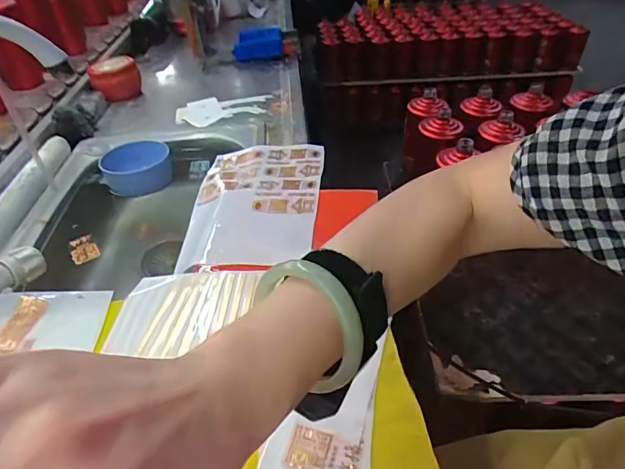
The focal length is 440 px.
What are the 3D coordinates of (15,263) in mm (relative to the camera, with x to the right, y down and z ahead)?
(-328, 32, 487)

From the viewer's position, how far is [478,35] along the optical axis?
8.293 ft

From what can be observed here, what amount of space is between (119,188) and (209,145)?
0.575 feet

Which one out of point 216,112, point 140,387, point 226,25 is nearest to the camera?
point 140,387

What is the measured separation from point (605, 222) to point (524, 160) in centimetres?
5.3

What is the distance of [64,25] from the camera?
45.06 inches

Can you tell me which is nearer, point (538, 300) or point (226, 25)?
point (538, 300)

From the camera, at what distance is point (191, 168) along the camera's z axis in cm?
80.0

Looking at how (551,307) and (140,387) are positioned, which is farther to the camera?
(551,307)

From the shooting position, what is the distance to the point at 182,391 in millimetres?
174

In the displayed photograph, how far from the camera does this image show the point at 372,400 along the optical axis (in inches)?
14.67

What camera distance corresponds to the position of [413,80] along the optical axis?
2298 millimetres

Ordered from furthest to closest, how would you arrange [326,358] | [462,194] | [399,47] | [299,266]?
[399,47] > [462,194] > [299,266] > [326,358]

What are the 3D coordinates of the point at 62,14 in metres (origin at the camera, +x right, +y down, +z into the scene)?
(-0.641, -0.565, 1.132)

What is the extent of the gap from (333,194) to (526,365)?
35.5 centimetres

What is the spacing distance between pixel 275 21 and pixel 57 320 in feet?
4.741

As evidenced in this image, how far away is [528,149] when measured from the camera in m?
0.251

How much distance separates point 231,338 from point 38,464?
3.75 inches

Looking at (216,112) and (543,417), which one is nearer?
(543,417)

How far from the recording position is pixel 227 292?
49.1 centimetres

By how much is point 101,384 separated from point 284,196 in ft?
1.579

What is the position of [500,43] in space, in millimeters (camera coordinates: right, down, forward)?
(1083, -1104, 2546)

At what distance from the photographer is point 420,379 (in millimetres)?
784
